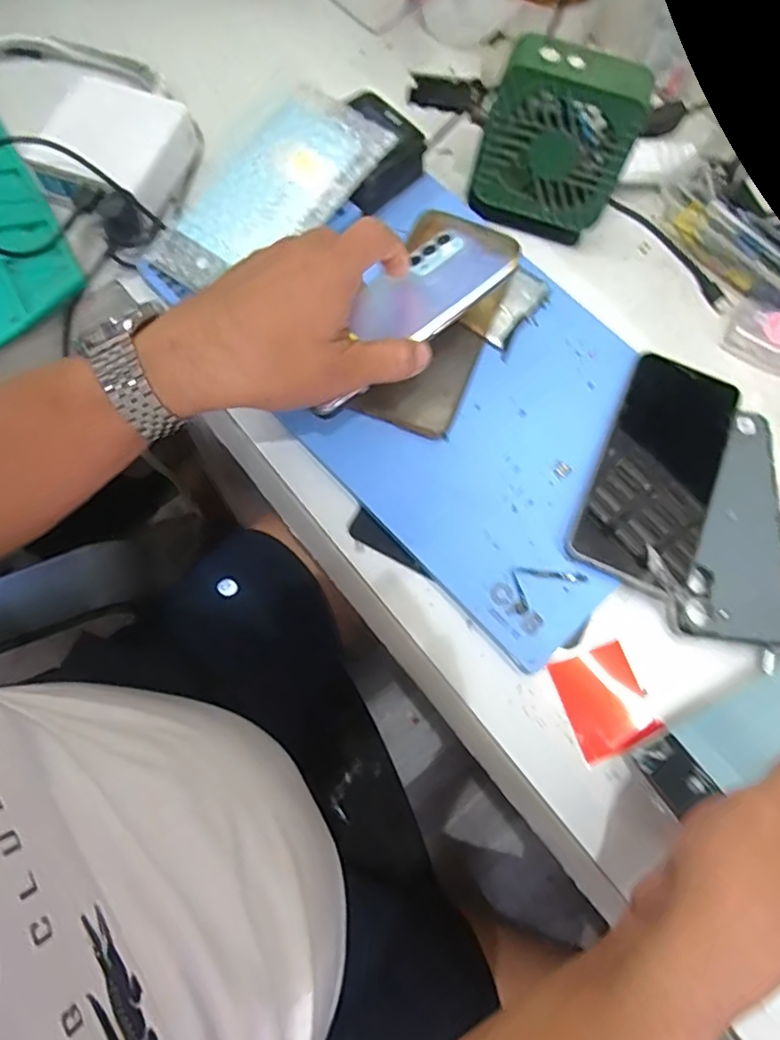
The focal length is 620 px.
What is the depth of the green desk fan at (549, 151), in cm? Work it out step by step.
Edges: (588, 48), (529, 233)
Physical size across the view ≈ 13.6 cm
Size in pixels = √((588 − 529)² + (233 − 48)²) = 194 px
Distance from the camera = focal length × physical size ÷ size in pixels = 620 × 13.6 ÷ 194 = 43.5 cm
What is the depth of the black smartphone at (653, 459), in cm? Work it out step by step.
Edges: (700, 372), (622, 578)
Physical size across the view ≈ 14.3 cm
Size in pixels = √((700 − 622)² + (578 − 372)²) = 220 px
Distance from the camera = focal length × physical size ÷ size in pixels = 620 × 14.3 ÷ 220 = 40.3 cm
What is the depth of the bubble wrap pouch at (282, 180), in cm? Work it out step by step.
Edges: (174, 291), (356, 111)
Physical size across the view ≈ 17.6 cm
Size in pixels = √((356 − 174)² + (291 − 111)²) = 256 px
Distance from the camera = focal length × physical size ÷ size in pixels = 620 × 17.6 ÷ 256 = 42.6 cm
